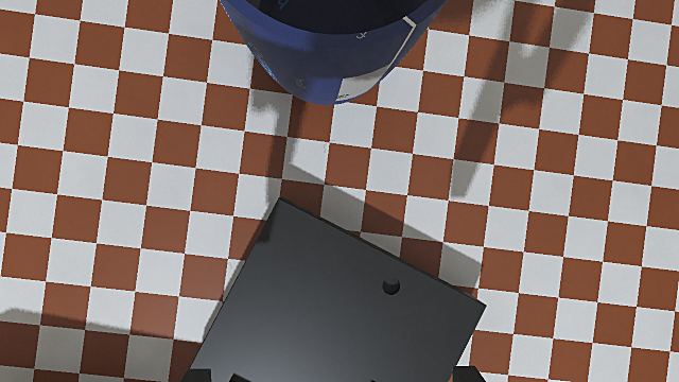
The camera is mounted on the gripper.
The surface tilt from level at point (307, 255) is 0 deg.
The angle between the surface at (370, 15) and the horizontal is 0 deg.
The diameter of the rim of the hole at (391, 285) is 0.3 inches.
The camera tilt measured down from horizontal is 87 deg.
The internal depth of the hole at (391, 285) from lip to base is 0.2 inches.
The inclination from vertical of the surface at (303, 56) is 0 deg.
